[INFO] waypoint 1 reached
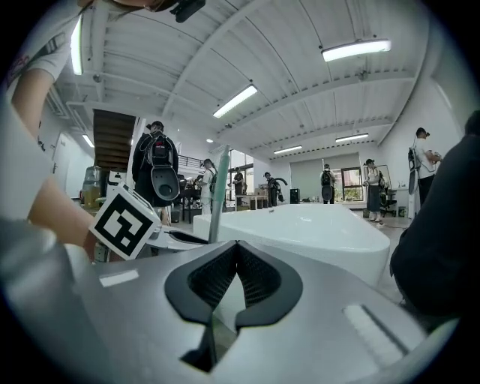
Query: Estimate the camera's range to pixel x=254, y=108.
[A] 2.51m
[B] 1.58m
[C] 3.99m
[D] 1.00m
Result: A
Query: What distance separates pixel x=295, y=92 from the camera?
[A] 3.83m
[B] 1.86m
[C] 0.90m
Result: B
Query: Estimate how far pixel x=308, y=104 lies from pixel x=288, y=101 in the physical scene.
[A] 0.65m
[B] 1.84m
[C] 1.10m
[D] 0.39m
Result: A
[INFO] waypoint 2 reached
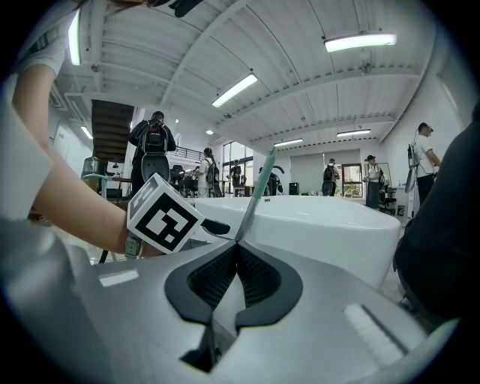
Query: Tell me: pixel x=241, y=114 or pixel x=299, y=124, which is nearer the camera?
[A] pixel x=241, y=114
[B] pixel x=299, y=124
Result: A
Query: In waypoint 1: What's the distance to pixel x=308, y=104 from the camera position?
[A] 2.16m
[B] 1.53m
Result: A
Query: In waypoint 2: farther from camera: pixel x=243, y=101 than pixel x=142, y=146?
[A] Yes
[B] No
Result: A
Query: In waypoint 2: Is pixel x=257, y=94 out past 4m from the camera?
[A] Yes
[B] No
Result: B
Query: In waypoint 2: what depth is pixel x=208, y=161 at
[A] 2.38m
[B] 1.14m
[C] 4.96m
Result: A
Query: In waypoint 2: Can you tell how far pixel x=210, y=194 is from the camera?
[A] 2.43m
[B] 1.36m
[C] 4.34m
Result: A
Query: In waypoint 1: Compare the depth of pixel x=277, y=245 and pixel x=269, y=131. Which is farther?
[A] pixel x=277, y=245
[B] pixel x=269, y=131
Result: B
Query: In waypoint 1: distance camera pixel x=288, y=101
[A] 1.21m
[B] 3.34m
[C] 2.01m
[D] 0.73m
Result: C
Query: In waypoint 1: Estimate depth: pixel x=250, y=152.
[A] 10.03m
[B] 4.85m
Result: B
